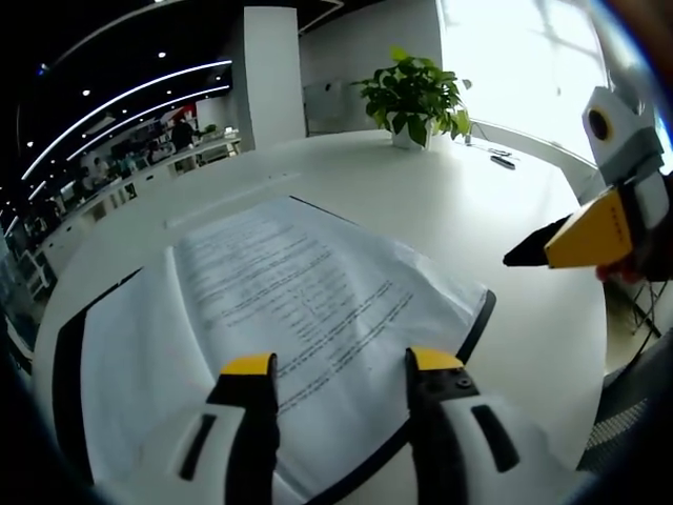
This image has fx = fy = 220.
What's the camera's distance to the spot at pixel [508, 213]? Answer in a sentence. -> It's about 10.8 inches away.
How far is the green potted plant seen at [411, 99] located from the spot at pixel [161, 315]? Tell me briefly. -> Around 28.8 inches, point to point.
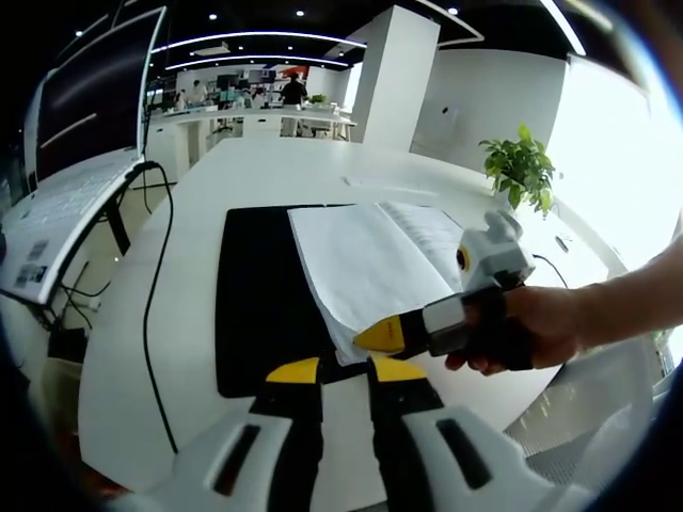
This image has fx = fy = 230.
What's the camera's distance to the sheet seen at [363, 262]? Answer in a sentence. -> It's about 12.2 inches away.
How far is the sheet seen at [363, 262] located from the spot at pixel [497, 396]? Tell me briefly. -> Around 9.9 inches, point to point.
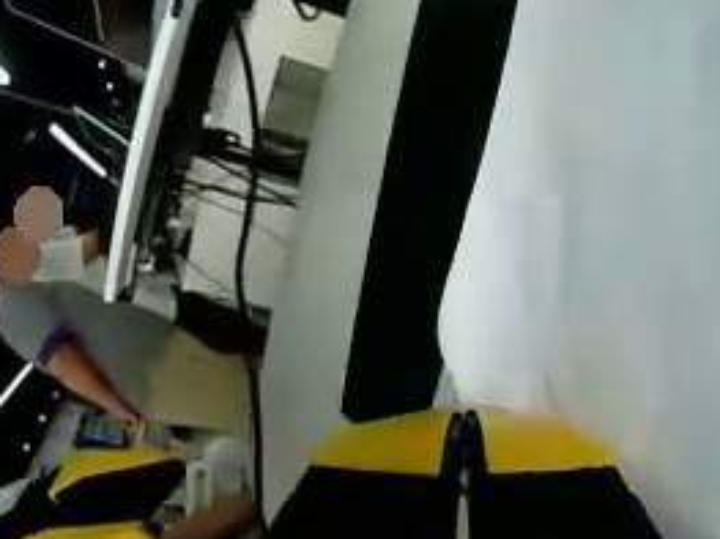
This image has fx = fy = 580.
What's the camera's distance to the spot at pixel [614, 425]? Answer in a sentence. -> It's about 3.9 inches away.
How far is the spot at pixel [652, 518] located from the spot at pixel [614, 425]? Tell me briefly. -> Around 0.8 inches, point to point.
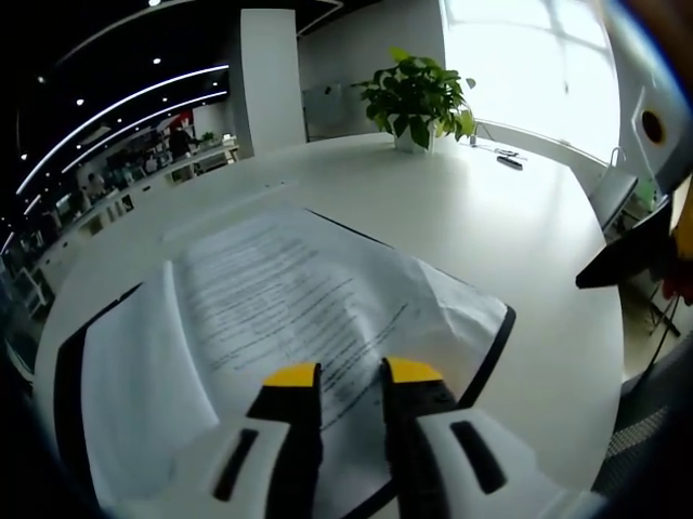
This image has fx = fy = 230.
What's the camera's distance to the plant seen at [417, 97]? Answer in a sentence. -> It's about 19.9 inches away.
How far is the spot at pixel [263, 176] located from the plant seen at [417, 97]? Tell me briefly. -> Around 18.9 inches, point to point.
